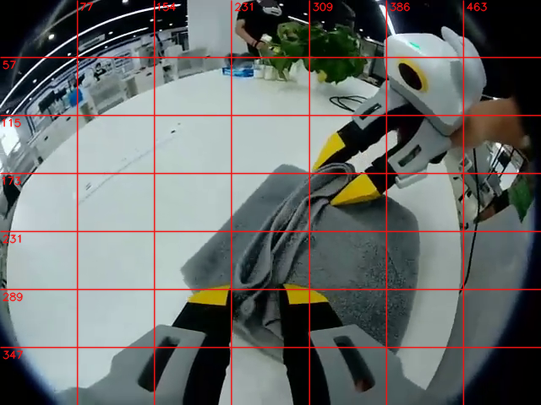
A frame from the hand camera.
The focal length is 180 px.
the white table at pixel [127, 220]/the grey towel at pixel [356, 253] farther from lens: The white table
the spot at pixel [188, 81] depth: 613 millimetres
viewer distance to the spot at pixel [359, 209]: 163 millimetres
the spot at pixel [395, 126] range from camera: 134 millimetres
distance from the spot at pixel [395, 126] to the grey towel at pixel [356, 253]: 134 millimetres
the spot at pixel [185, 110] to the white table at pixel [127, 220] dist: 331 millimetres
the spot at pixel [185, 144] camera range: 274 millimetres
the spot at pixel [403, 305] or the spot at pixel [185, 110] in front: The spot at pixel [403, 305]
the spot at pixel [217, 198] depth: 205 millimetres
